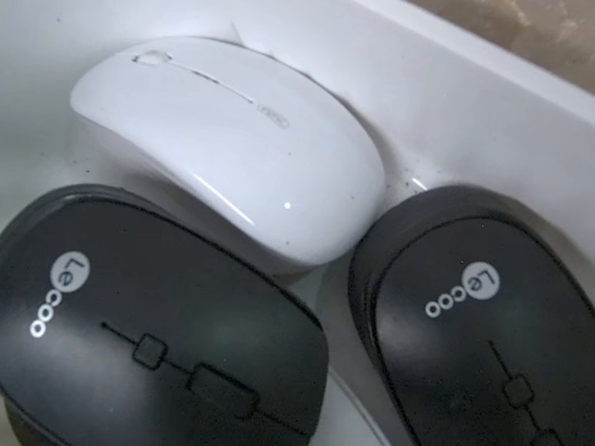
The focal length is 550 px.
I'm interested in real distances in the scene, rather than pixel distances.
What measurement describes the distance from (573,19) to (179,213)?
0.151 meters

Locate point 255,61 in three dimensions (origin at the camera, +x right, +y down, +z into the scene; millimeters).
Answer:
(-13, -49, 178)

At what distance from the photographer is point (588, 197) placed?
14.5 cm

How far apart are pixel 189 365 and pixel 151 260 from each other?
2.6 cm

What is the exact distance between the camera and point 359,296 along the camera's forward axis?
161mm

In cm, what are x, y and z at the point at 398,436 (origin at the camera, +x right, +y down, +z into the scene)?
(2.9, 5.8, 16.1)

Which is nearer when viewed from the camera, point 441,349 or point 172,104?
point 441,349

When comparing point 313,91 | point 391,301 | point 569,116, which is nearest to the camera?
point 569,116

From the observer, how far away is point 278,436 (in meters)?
0.139

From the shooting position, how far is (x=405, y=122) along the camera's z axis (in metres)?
0.174

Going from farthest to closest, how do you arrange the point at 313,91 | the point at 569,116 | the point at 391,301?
the point at 313,91 → the point at 391,301 → the point at 569,116

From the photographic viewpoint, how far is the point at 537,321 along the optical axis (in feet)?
0.465

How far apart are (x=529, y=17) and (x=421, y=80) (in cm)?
7.6

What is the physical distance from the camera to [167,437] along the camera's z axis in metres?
0.133

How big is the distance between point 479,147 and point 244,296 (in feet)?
0.259

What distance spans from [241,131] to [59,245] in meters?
0.058

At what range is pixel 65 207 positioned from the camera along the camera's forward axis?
14.4 cm

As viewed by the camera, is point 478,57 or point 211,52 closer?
point 478,57

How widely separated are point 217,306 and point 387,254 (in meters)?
0.050

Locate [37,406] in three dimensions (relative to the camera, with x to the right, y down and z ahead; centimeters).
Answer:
(-6.2, 4.1, 13.4)

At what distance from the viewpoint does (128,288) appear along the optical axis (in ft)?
0.448

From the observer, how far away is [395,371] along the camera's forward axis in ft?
0.488
